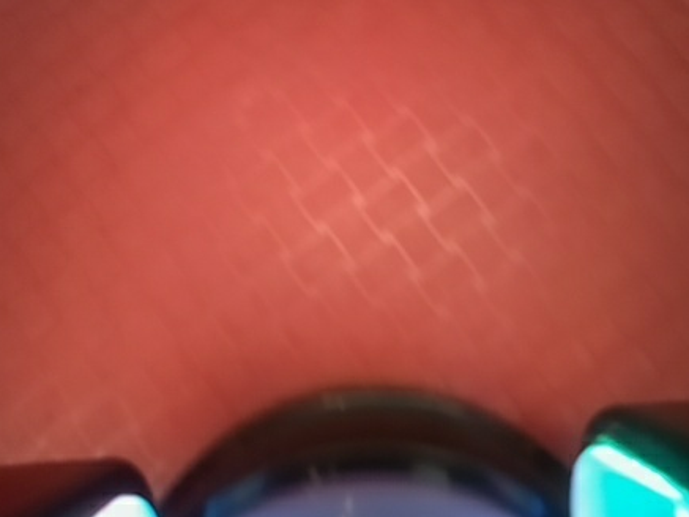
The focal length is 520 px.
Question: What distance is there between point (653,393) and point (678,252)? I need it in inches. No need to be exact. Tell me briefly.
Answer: The 3D distance between point (653,393) and point (678,252) comes to 1 in.

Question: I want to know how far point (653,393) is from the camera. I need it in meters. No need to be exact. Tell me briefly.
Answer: The camera sees point (653,393) at a depth of 0.09 m.

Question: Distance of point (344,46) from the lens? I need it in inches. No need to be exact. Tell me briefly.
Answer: Point (344,46) has a depth from the camera of 4 in.

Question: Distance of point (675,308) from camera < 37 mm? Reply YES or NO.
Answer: NO

